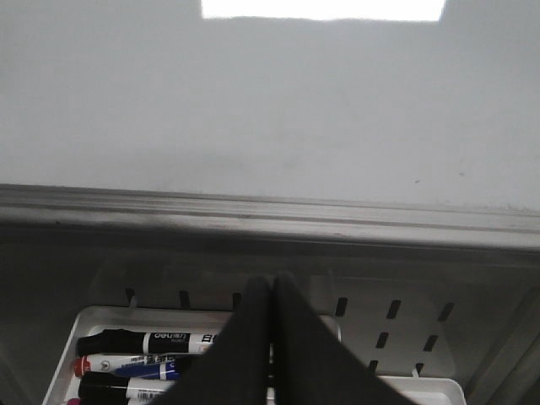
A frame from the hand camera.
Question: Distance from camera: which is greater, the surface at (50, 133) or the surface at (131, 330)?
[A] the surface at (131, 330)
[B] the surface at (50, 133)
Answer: A

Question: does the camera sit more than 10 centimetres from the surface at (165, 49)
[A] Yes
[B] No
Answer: A

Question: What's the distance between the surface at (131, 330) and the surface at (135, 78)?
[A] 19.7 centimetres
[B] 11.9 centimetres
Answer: A

